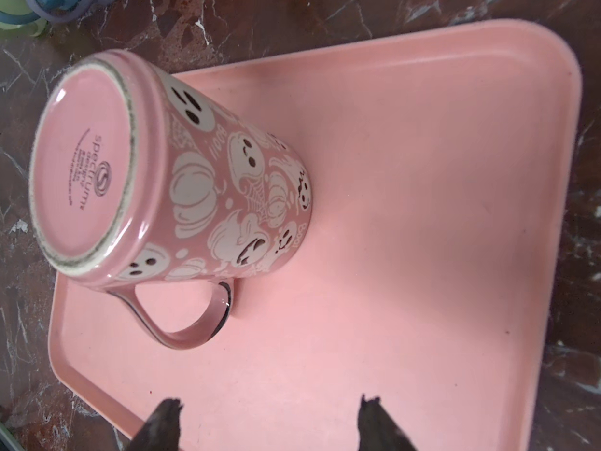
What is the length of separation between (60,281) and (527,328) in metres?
0.377

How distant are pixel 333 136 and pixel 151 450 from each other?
168 mm

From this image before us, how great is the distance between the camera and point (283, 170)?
0.555 ft

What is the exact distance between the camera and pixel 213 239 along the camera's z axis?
129 mm

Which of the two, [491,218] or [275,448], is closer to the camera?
[491,218]

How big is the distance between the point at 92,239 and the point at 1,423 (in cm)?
46.5

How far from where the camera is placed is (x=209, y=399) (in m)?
0.223

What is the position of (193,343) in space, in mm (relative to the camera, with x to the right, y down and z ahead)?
(-65, 66, 189)

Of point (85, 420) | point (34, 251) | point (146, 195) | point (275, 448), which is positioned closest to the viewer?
point (146, 195)

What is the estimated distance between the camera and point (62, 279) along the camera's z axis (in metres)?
0.310

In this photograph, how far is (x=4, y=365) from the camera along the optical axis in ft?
1.237

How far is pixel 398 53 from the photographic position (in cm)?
18.0

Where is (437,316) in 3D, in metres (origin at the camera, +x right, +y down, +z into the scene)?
(0.065, 0.041, 0.166)

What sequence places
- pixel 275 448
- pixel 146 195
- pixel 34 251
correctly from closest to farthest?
1. pixel 146 195
2. pixel 275 448
3. pixel 34 251

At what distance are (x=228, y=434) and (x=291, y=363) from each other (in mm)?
70

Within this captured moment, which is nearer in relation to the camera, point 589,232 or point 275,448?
point 589,232

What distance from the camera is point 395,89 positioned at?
18.3 centimetres

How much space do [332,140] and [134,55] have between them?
11.6 cm

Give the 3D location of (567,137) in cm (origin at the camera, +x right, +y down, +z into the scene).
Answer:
(10.4, -3.2, 14.0)

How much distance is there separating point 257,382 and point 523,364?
0.141 metres

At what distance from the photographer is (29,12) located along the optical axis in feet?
1.103

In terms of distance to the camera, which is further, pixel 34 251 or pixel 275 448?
pixel 34 251

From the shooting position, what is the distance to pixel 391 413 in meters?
0.171
